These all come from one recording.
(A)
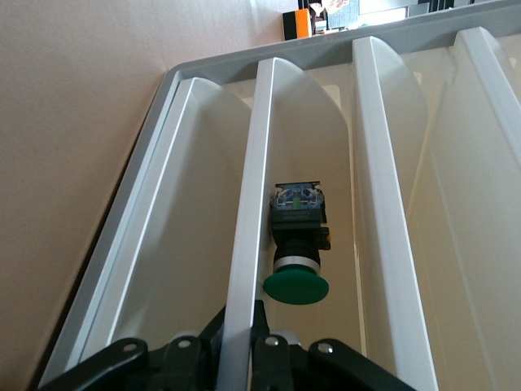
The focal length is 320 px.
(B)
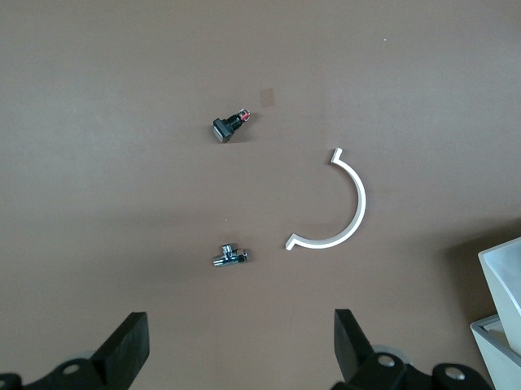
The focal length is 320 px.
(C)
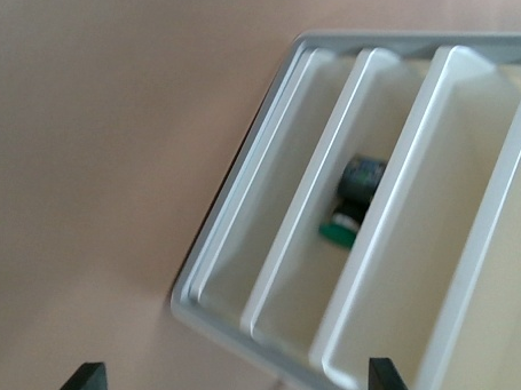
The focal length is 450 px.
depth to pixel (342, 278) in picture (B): 0.568 m
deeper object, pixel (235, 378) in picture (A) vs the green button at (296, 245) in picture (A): the green button at (296, 245) in picture (A)
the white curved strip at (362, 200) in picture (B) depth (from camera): 0.531 m
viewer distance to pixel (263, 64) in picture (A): 0.230 m
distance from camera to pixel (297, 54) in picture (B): 0.522 m
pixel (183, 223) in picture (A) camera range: 0.223 m
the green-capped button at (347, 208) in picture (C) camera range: 0.375 m
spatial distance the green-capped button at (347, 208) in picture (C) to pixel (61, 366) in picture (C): 0.254 m
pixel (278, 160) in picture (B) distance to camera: 0.545 m
